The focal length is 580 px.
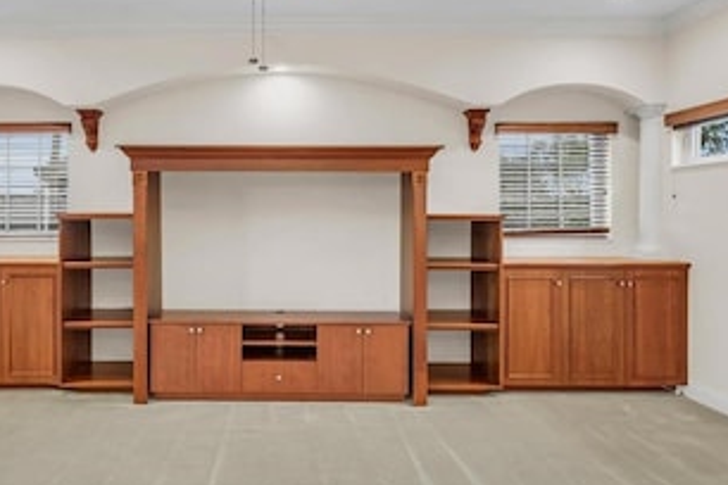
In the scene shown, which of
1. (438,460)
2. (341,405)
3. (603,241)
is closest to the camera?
(438,460)

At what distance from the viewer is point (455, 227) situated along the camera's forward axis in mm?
5089

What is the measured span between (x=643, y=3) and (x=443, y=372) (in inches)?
125

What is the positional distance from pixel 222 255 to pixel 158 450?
188cm

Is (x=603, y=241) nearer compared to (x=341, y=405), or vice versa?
(x=341, y=405)

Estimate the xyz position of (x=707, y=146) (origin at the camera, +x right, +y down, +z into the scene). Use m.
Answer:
(2.55, -0.76, 4.81)

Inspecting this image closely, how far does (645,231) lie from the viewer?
523 cm

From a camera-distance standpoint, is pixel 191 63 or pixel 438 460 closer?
pixel 438 460

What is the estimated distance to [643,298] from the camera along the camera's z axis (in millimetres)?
4832

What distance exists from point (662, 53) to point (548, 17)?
1011 mm

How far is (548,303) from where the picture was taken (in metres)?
4.76

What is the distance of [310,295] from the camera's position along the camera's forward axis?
4.98 metres

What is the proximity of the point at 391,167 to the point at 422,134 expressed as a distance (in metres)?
0.78

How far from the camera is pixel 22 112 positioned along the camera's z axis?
4.58m

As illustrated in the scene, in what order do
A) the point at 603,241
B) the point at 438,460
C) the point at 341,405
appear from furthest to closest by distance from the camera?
the point at 603,241 > the point at 341,405 > the point at 438,460

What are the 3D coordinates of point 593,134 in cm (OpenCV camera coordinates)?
(192, -96, 531)

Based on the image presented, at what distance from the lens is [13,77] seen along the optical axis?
4221mm

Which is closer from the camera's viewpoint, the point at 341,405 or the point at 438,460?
the point at 438,460

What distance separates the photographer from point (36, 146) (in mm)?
4666

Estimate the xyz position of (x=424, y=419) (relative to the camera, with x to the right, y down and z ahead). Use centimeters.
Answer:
(36, 119, 412)

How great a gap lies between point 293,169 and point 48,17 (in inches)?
88.8

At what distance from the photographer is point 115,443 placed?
11.2 ft

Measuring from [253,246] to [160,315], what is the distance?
0.96 m
